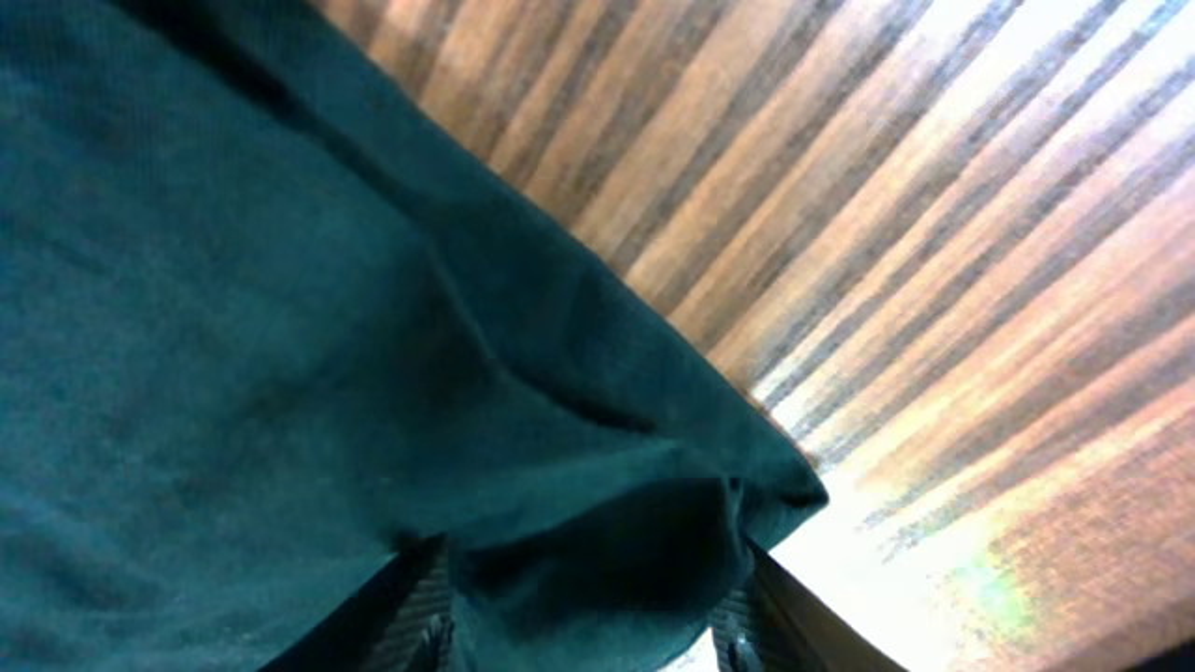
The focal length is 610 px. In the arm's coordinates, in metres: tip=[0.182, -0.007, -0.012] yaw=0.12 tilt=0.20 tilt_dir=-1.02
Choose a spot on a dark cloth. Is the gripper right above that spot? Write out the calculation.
Dark cloth: pixel (333, 364)
Going straight down, the gripper lands at: (589, 544)
Gap right in the picture ≈ -0.031 m
Gap up in the picture ≈ 0.037 m
Picture right, in the arm's axes = (cos(yaw), sin(yaw)) = (cos(0.12), sin(0.12)) = (0.993, 0.120)
Picture up, in the arm's axes = (-sin(yaw), cos(yaw)) = (-0.120, 0.993)
Move = gap right × picture right + gap up × picture up = -0.031 × (0.993, 0.120) + 0.037 × (-0.120, 0.993) = (-0.035, 0.033) m
New position = tip + move = (0.182, -0.007) + (-0.035, 0.033) = (0.147, 0.026) m
Distance to move = √((-0.035)² + 0.033²) = 0.048 m
Lined up (within 0.02 m)? 0.048 ≥ 0.02, so no
